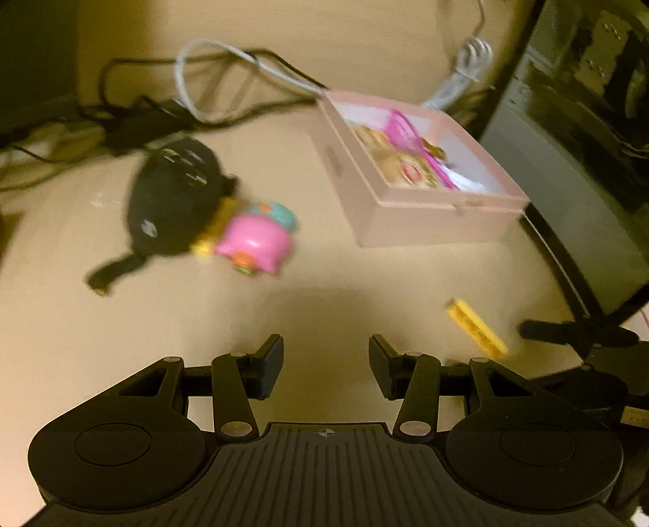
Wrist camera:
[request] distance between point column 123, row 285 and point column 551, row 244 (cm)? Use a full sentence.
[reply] A string stretched from point column 123, row 285 to point column 551, row 244 would measure 44.4 cm.
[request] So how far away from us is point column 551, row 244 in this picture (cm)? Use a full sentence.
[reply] The camera is separated from point column 551, row 244 by 30.3 cm.
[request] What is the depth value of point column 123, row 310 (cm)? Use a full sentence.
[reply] The depth at point column 123, row 310 is 17.2 cm.
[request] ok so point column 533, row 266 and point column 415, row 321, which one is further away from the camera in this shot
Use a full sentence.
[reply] Of point column 533, row 266 and point column 415, row 321, the more remote from the camera is point column 533, row 266.
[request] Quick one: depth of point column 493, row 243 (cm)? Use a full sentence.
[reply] Point column 493, row 243 has a depth from the camera of 31.1 cm.
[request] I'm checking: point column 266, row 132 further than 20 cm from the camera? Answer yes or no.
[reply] yes
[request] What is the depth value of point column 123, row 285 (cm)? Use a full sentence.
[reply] The depth of point column 123, row 285 is 18.3 cm.
